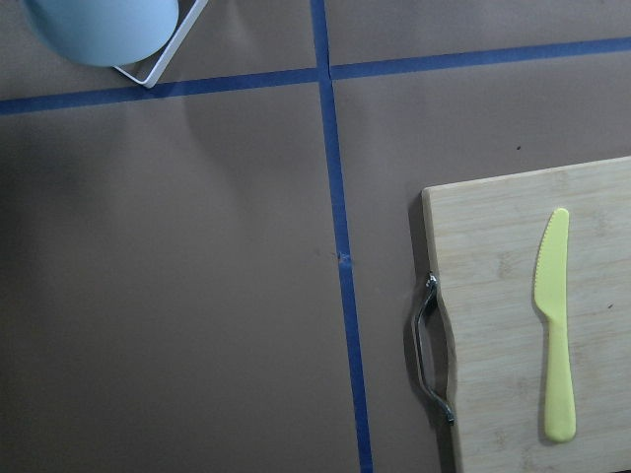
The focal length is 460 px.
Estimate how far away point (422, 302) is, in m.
0.343
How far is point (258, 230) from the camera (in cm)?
33.4
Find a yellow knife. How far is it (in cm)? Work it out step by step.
Location: (555, 325)
Opposite edges: (550, 216), (557, 442)
Span in pixels = √((557 − 550)² + (442 − 216)²) = 226 px
Real span ≈ 17.0 cm
Distance = focal length × real span ÷ span in pixels = 460 × 17.0 ÷ 226 = 34.6 cm
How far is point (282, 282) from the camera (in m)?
0.339
